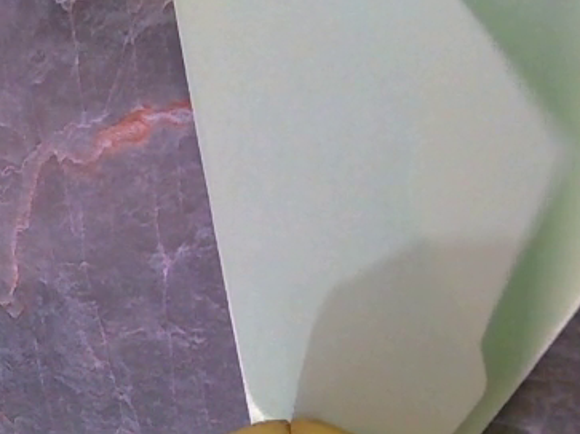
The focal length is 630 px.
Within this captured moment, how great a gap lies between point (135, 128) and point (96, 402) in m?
0.061

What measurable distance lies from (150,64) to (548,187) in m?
0.072

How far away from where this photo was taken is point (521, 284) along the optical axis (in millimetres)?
68

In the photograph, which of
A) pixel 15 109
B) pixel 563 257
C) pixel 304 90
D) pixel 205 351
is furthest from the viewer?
pixel 15 109

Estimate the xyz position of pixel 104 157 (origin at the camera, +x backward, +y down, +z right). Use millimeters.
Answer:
(-122, -12, -36)

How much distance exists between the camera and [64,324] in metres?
0.140

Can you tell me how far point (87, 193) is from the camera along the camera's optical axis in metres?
0.127

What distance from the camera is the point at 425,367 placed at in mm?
77

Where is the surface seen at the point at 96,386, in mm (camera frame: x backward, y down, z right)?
(-133, 36, -41)

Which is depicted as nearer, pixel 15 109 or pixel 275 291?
pixel 275 291

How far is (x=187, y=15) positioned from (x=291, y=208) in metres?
0.037

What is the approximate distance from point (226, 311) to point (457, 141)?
0.164 feet

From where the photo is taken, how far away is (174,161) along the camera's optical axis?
10.7 centimetres

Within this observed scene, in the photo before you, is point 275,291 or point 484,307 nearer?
point 484,307

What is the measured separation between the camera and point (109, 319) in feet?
0.416

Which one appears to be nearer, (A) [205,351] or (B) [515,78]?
(B) [515,78]

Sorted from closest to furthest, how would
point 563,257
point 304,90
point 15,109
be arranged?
point 563,257
point 304,90
point 15,109

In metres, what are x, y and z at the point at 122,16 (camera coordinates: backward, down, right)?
(-0.113, -0.036, -0.030)

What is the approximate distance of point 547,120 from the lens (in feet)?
0.209

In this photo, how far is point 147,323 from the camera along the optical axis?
11.8cm

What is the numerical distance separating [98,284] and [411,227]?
0.250 feet

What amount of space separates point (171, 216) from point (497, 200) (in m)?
0.060

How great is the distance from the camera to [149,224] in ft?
0.375
